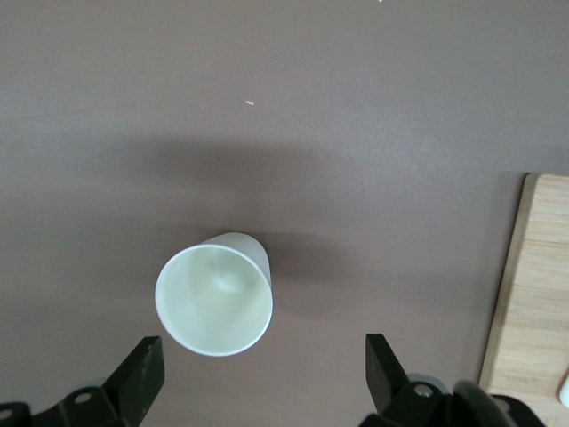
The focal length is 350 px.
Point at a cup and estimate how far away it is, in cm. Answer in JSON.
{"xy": [214, 295], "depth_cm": 28.6}
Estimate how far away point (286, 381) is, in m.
0.314
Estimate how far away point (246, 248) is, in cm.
23.7
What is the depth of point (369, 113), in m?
0.273
